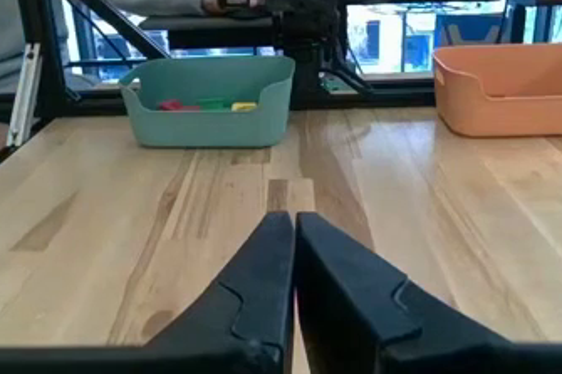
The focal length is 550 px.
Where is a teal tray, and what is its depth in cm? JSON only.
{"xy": [234, 79], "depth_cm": 72.0}
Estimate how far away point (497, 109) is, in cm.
60.2
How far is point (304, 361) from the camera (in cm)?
31.8
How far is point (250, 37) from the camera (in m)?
1.036
